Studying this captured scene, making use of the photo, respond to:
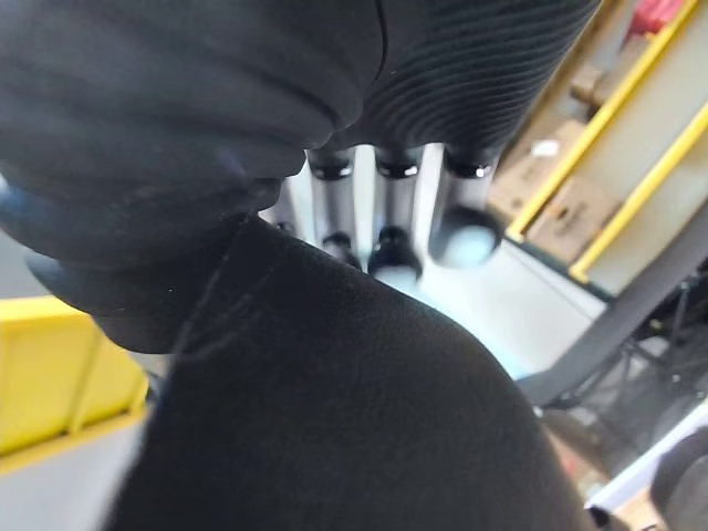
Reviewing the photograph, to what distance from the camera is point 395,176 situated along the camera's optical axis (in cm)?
11.4

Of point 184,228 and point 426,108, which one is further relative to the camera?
point 426,108

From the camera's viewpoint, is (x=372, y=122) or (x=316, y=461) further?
(x=372, y=122)

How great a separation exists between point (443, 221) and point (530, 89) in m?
0.048

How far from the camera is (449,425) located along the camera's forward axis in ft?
0.165

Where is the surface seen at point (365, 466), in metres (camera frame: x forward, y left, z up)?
(0.045, -0.002, -0.025)

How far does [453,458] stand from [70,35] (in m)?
0.066

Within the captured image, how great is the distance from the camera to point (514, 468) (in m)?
0.049

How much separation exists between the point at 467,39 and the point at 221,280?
5.9 cm

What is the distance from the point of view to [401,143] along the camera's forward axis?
0.276 ft

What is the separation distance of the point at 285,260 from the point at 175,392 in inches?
1.15

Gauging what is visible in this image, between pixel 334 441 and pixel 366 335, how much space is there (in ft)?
0.060

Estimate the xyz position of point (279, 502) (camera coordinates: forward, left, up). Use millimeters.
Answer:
(42, 9, -27)

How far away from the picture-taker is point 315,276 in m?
0.065

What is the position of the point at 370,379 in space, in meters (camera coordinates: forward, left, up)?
(0.052, -0.004, -0.015)

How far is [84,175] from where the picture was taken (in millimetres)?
41

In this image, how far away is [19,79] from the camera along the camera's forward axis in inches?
1.32

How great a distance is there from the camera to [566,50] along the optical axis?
0.066 meters

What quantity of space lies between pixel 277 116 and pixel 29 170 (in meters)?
0.032

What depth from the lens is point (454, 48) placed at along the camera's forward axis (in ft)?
0.188
